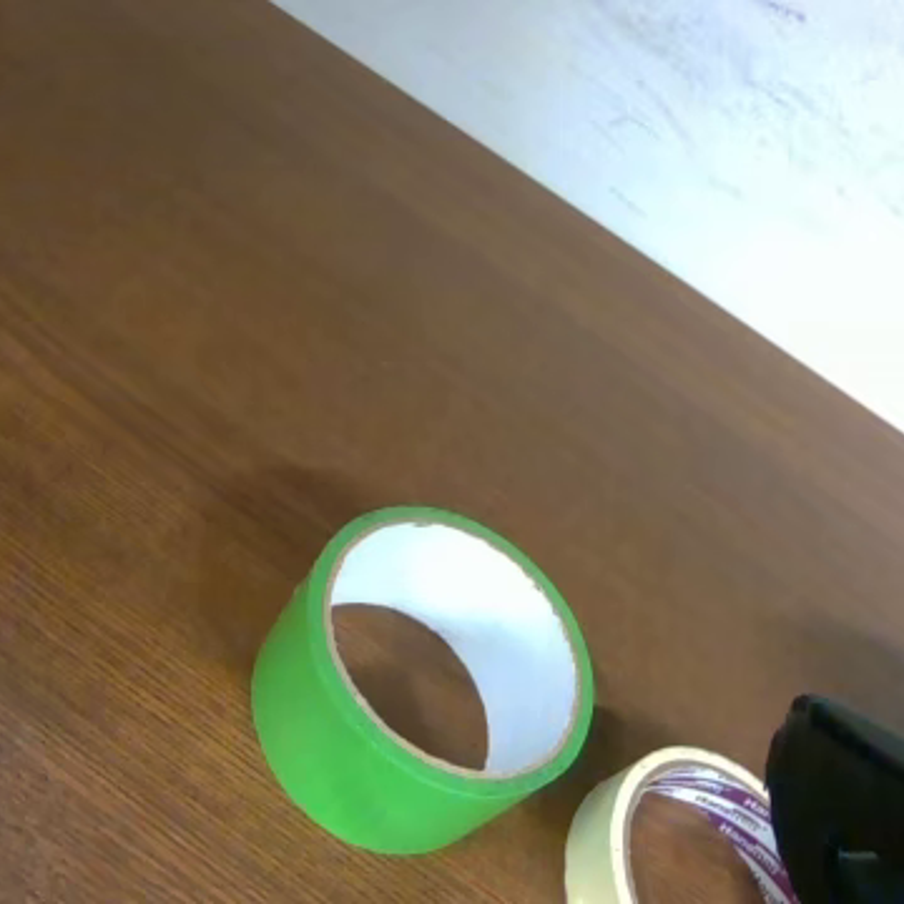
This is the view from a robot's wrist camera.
**What's the actual width across the green-edged tape roll?**
9.6 centimeters

